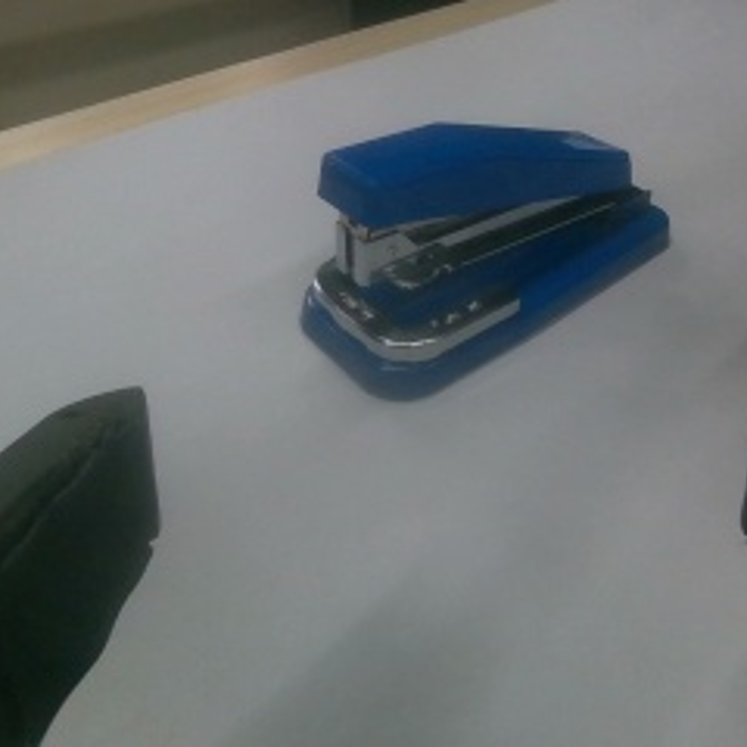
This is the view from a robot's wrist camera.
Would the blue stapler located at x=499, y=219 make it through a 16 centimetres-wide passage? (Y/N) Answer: Y
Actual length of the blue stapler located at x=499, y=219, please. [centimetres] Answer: 11.1 centimetres
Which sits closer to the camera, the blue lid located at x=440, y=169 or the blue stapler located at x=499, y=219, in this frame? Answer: the blue lid
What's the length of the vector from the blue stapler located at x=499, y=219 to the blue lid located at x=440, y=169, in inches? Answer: 1.4 inches
